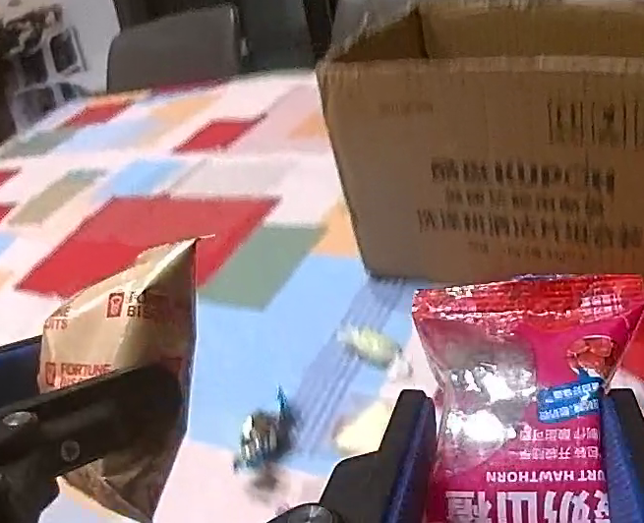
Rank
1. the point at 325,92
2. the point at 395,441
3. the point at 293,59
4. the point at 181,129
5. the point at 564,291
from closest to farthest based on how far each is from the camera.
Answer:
the point at 395,441 → the point at 564,291 → the point at 325,92 → the point at 181,129 → the point at 293,59

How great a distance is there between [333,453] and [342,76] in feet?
0.657

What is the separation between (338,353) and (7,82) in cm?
238.3

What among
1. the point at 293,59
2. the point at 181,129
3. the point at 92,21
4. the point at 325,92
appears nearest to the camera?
the point at 325,92

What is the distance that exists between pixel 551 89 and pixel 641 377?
0.156m

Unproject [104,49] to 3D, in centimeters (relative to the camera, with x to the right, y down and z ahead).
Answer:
(-90.1, -78.8, 218.7)

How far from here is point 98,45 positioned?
86.05 inches

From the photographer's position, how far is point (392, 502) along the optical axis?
87 mm

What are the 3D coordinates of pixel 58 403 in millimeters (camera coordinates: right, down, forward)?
(-62, 31, 128)

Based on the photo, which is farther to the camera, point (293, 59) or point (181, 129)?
point (293, 59)

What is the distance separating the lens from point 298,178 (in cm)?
58.6

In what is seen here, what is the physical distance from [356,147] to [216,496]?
20.9cm

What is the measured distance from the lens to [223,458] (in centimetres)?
32.4

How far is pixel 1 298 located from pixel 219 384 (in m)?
0.336

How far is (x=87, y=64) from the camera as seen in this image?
2274mm

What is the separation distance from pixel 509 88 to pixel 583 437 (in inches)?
8.35

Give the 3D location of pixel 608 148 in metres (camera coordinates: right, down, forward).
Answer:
(0.136, -0.055, 0.265)

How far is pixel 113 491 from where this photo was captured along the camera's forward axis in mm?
150

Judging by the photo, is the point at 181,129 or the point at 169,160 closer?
the point at 169,160

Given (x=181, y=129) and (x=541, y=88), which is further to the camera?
(x=181, y=129)

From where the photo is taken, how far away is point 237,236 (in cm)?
52.1

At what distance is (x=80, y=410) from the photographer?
5.16 inches

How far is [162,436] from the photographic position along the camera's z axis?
151 mm
